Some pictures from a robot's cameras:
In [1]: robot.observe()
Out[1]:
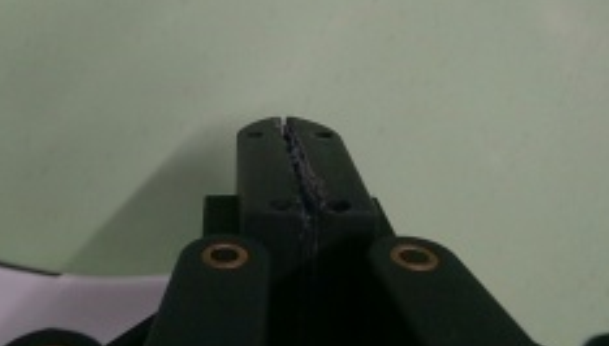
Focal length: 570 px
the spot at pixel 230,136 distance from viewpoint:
12 centimeters.
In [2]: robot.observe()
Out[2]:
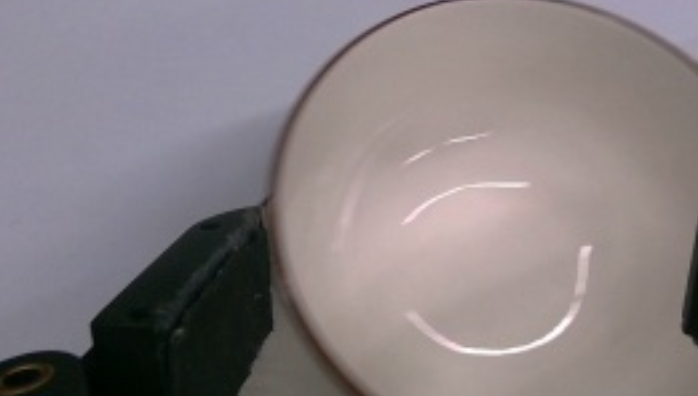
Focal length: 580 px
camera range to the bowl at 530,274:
18 centimeters.
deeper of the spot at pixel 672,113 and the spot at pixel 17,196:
The spot at pixel 17,196.
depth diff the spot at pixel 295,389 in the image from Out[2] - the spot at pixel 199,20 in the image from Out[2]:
-7 centimeters.
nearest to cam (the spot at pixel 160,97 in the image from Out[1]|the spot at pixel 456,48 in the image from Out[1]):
The spot at pixel 160,97 in the image from Out[1].
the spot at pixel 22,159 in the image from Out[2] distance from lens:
21 centimeters.
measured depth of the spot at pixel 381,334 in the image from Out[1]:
7 centimeters.
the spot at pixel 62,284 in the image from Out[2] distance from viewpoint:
19 centimeters.
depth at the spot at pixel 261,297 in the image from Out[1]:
6 centimeters.
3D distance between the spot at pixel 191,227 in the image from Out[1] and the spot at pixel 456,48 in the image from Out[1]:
8 centimeters.
